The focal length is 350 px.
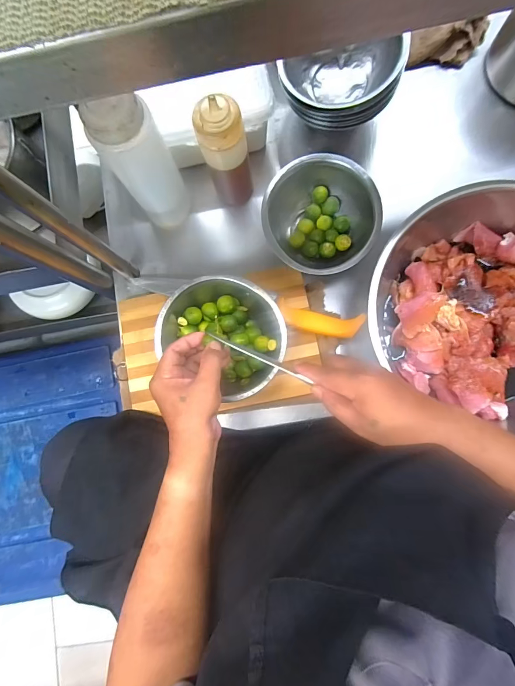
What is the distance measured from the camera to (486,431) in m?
0.31

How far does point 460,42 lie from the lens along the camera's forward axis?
0.55m

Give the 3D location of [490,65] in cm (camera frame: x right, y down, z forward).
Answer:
(37.8, -44.9, 56.1)

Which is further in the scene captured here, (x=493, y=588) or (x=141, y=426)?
(x=141, y=426)

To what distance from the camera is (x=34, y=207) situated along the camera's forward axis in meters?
0.34

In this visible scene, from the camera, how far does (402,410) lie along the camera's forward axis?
1.030ft

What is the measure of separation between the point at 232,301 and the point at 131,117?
24.8cm

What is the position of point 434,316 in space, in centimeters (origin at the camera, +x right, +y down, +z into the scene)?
(24.1, -3.6, 47.4)

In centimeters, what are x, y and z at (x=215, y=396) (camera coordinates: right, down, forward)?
(-4.4, 5.6, 36.4)

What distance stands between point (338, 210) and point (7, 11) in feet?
1.52

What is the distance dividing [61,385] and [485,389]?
0.88 meters

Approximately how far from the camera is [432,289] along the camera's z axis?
493mm

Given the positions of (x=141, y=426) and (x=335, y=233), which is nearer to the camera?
(x=141, y=426)

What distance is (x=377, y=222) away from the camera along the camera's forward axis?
0.49m

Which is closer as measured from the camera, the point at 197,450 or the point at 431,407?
the point at 431,407

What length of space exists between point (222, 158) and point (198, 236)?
14.5cm

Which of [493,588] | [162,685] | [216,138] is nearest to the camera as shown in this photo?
[493,588]

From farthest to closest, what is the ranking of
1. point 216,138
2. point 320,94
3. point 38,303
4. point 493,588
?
point 38,303 → point 320,94 → point 216,138 → point 493,588

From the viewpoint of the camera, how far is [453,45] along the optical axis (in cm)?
55.4

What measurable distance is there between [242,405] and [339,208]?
34.9 centimetres

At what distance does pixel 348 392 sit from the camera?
1.089ft

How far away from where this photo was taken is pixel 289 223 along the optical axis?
56.5cm

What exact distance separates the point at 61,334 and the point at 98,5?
944 millimetres
